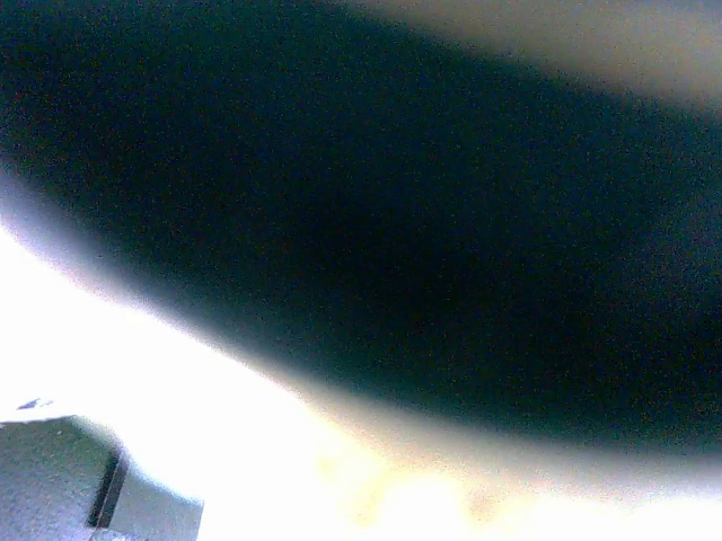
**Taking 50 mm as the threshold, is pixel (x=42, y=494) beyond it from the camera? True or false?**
false

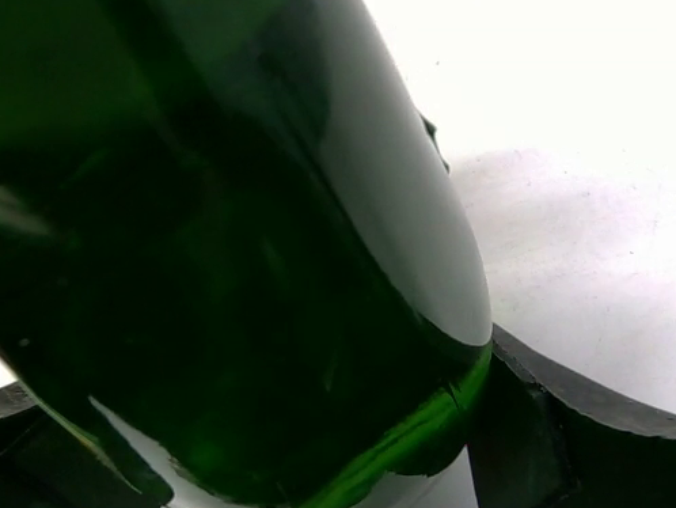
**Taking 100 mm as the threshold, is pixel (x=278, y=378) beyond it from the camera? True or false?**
false

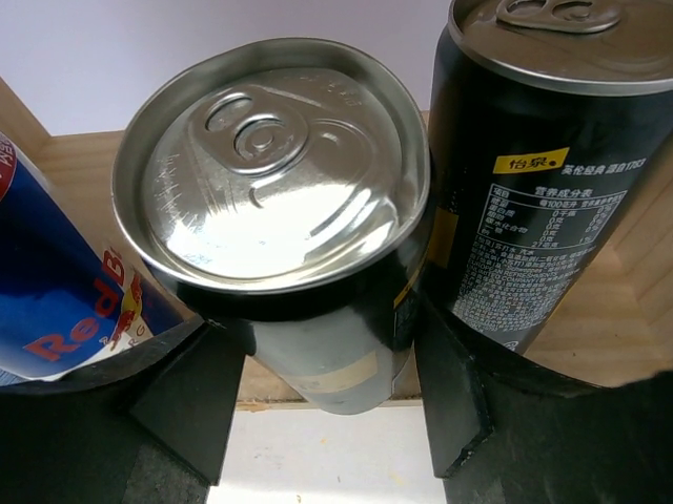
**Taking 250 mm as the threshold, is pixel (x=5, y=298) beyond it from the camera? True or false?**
false

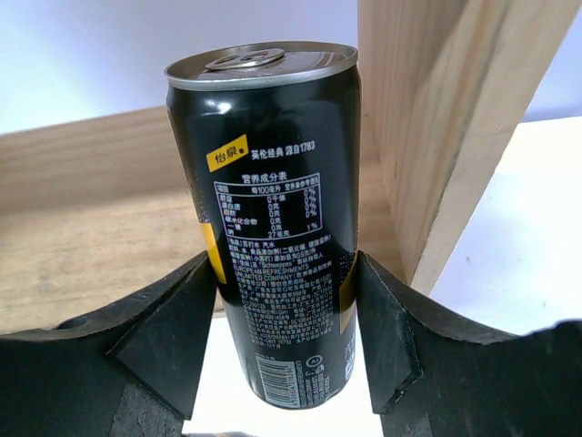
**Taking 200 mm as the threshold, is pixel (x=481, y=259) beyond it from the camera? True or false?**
true

